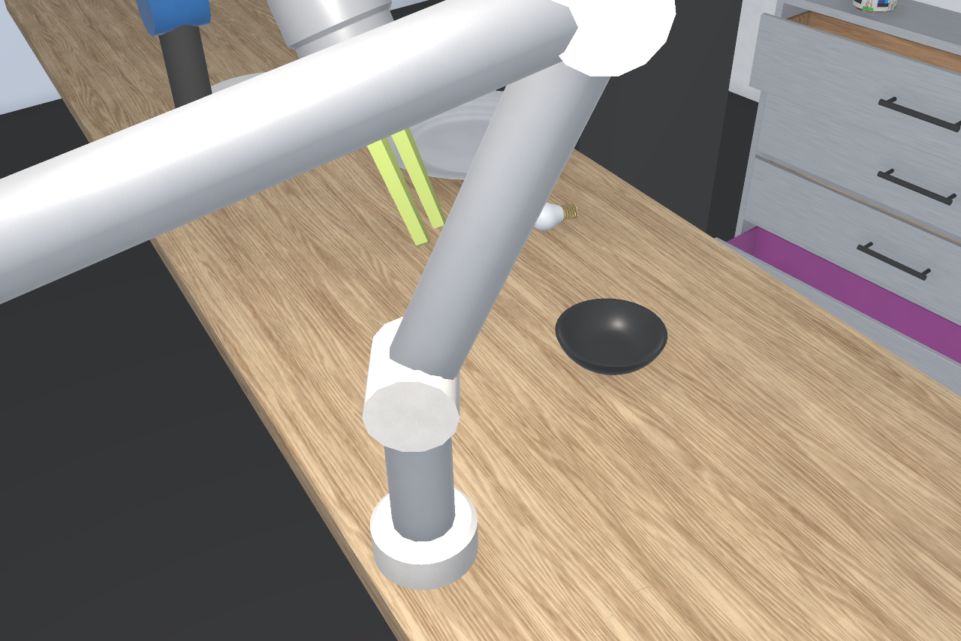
What distance separates the bulb at (555, 215) from the camera, in metres? Digits only.
0.970
Who's closer to the camera, the bowl at (610, 335) or point (679, 167)?
bowl at (610, 335)
The bulb at (555, 215) to point (622, 305), how far, in metres? Digits only.
0.174
Point (441, 170): more than 2.3m from the lens or not?
No.
How far is the bowl at (610, 335) located from point (116, 14), in metres? Digits only.
1.163
the camera and point (116, 14) less than 0.8m apart?
No.
